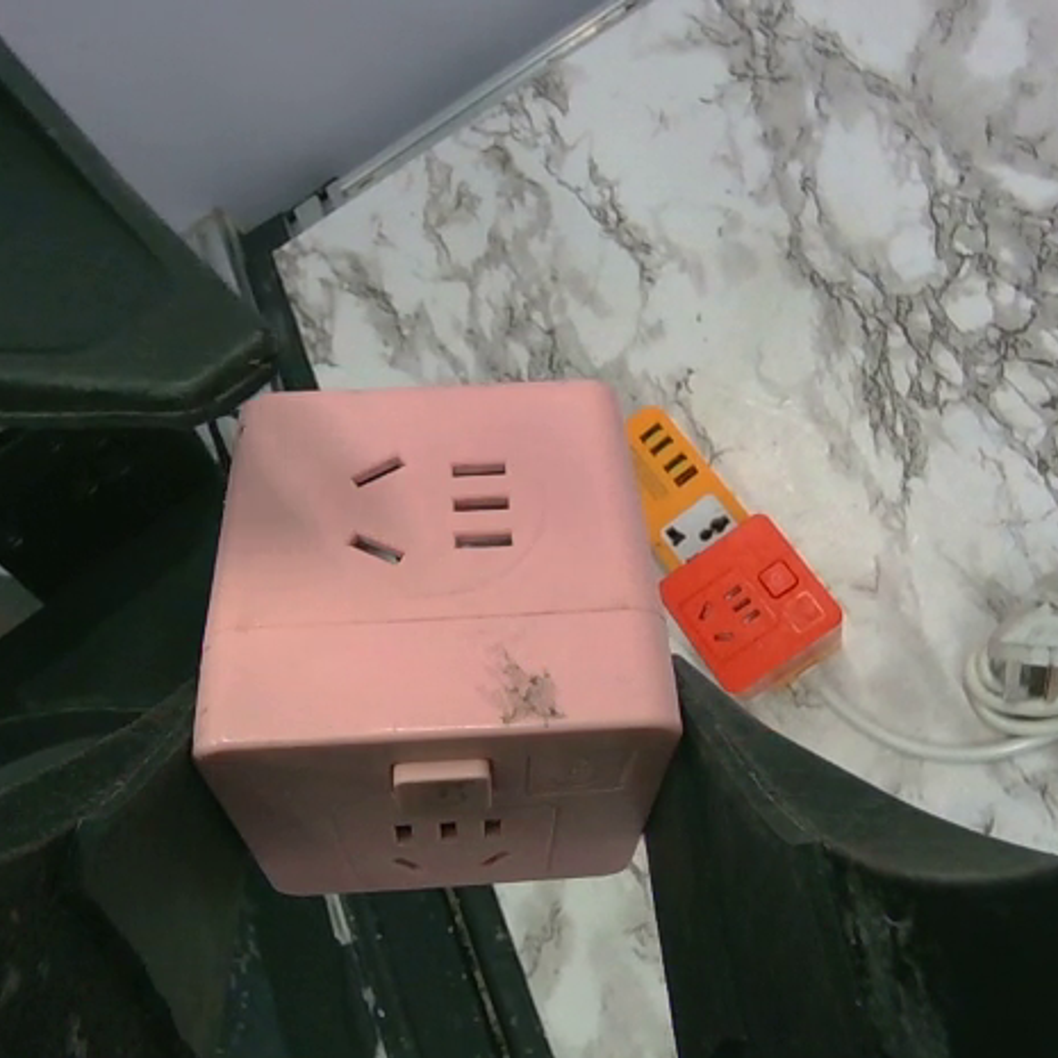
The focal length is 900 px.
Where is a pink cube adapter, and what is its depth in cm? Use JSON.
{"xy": [437, 704], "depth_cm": 10.6}
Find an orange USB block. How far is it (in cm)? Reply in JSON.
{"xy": [756, 613], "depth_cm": 38.0}
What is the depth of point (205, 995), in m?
0.10
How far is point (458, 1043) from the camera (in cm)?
48.1
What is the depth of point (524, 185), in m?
0.58
